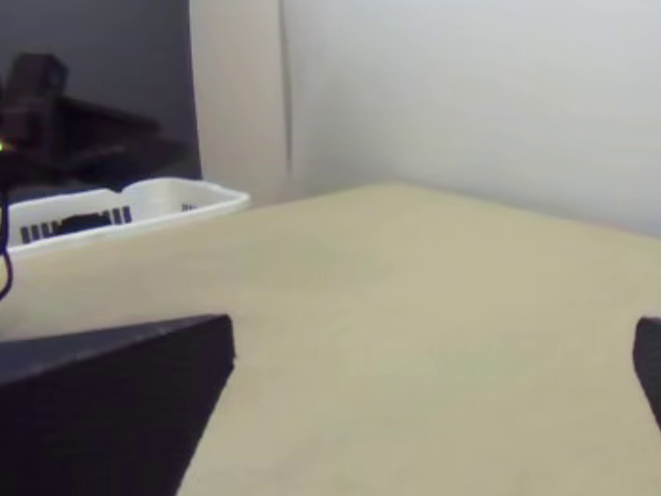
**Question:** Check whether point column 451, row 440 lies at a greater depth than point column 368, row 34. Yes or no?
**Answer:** No

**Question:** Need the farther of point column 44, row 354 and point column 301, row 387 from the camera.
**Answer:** point column 301, row 387

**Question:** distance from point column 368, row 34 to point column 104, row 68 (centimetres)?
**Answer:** 89.5

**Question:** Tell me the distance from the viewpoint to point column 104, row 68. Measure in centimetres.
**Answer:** 161.5

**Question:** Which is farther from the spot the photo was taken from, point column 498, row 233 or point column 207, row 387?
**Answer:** point column 498, row 233

